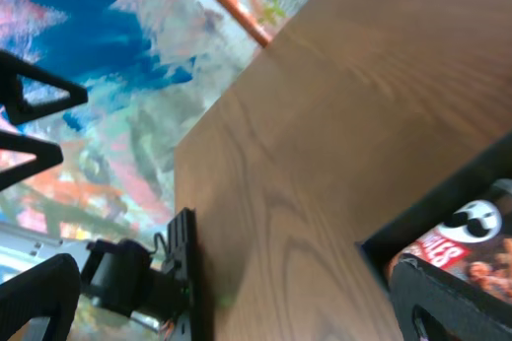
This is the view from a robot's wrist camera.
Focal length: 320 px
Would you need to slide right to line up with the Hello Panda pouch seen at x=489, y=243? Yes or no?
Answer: Yes
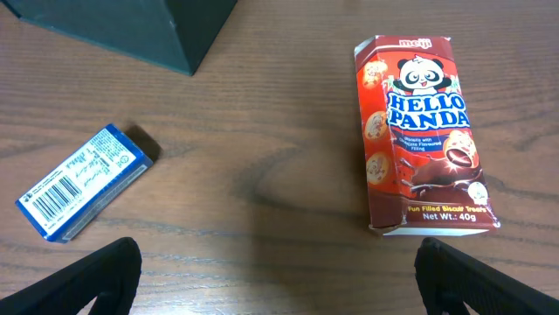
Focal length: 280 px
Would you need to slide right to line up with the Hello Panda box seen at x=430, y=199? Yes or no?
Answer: Yes
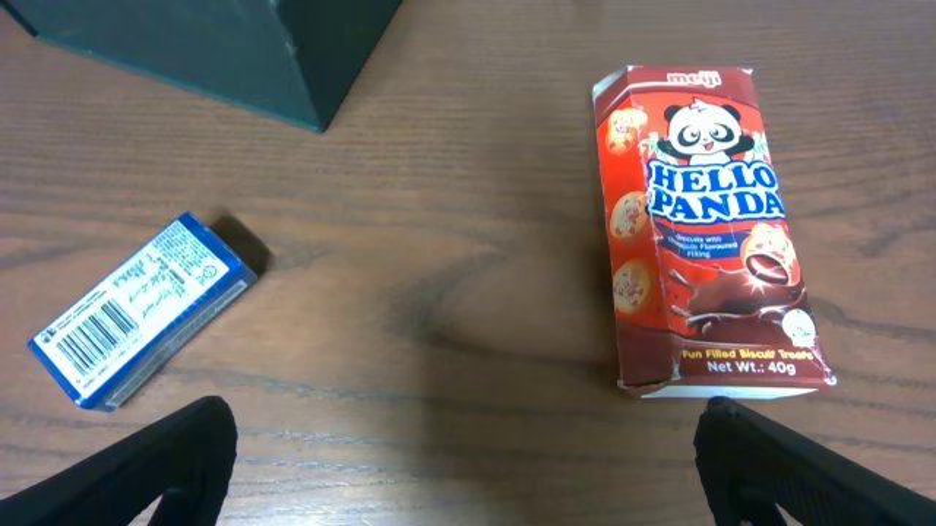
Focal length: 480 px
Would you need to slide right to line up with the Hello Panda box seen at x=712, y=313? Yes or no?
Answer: Yes
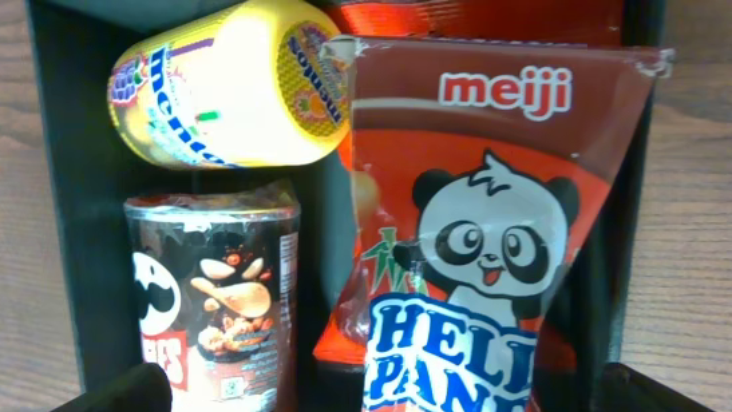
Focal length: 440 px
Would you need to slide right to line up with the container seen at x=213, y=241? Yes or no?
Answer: No
